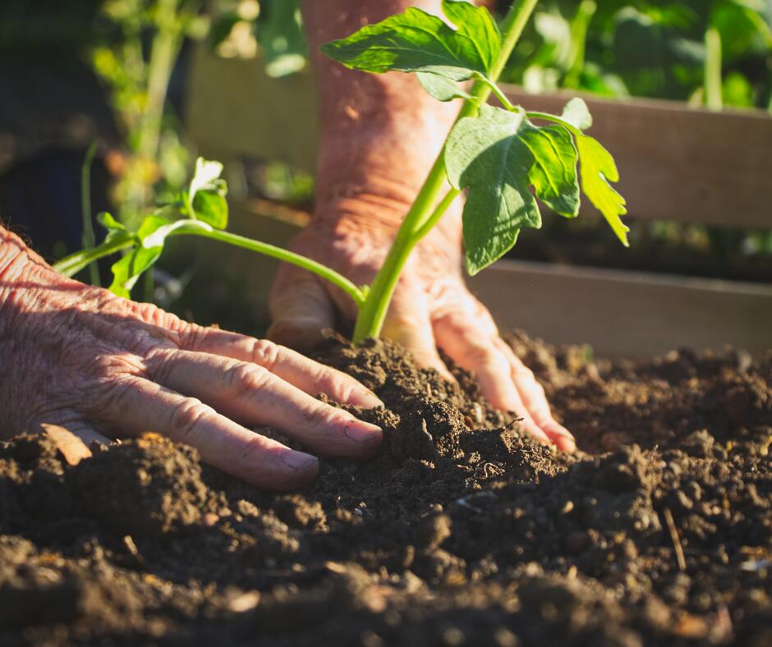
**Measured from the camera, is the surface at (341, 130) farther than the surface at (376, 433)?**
yes

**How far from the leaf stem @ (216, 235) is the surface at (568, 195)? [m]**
0.175

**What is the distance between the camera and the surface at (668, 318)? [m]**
0.966

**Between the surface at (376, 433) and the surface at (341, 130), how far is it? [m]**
0.275

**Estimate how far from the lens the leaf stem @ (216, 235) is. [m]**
0.650

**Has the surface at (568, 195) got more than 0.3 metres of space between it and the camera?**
yes

